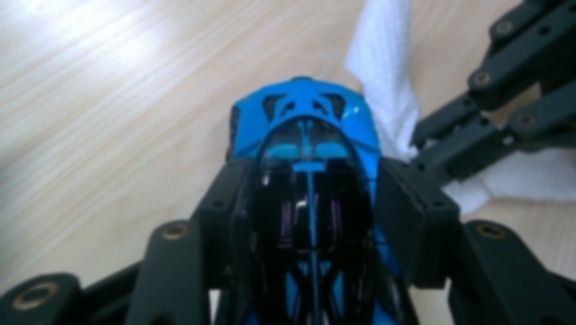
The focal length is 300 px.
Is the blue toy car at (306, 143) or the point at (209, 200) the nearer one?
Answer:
the point at (209, 200)
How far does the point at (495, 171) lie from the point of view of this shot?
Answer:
about 0.132 m
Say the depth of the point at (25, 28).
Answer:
about 0.194 m
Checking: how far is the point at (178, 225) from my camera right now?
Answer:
about 0.068 m
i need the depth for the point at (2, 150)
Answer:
about 0.150 m
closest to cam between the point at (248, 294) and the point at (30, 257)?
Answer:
the point at (248, 294)
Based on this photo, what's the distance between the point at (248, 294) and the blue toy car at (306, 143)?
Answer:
about 0.054 m
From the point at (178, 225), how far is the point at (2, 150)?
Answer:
about 0.148 m
